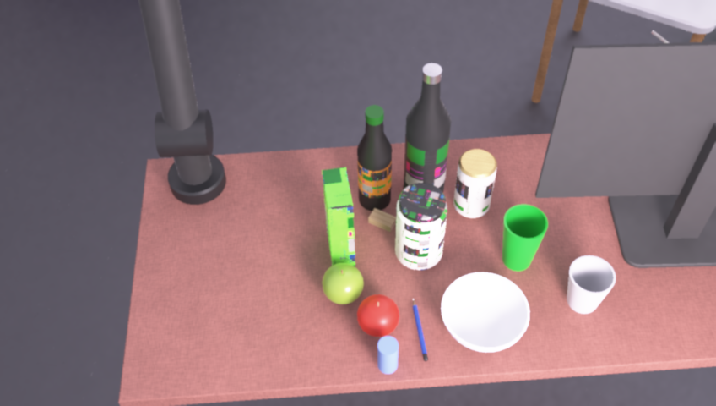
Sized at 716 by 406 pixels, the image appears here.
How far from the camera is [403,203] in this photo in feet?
4.232

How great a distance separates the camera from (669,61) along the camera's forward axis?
3.636ft

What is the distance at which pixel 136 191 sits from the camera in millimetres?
2342

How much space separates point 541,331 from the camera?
1.312 meters

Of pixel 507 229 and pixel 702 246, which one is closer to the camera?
pixel 507 229

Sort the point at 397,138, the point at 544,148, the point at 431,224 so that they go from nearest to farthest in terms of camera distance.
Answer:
1. the point at 431,224
2. the point at 544,148
3. the point at 397,138

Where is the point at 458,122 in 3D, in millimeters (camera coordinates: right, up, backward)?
(313, 250, -2485)

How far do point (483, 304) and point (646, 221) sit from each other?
1.138 ft

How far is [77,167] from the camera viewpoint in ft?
7.878

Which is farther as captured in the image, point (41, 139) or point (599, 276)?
point (41, 139)

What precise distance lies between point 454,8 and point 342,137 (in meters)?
0.713

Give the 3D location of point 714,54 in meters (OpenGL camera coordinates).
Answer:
(0.490, 0.204, -1.100)

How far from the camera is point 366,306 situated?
1.280m

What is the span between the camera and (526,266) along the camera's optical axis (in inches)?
54.14

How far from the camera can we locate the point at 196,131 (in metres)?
1.363

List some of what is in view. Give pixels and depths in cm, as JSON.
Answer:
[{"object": "jar", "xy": [420, 226], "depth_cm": 128.4}, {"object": "box", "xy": [339, 216], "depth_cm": 126.7}]

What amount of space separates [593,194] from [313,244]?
19.27 inches

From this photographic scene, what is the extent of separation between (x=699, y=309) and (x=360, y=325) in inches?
22.32
